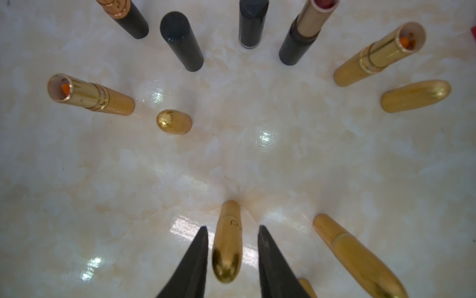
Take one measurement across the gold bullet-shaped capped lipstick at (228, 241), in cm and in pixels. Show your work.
Actual span ≈ 1.7 cm
Edges: (213, 241), (242, 242)
Apparent span = √((242 - 213)² + (242 - 241)²) = 29 px
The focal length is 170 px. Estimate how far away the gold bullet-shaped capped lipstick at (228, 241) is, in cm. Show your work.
Distance = focal length · actual span / apparent span = 170 · 1.7 / 29 = 10.0 cm
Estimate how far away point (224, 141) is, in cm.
15.3
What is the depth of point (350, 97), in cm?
15.0
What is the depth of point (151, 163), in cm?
15.5
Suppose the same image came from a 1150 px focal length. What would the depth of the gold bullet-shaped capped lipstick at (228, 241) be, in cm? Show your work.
Distance = focal length · actual span / apparent span = 1150 · 1.7 / 29 = 67.4 cm
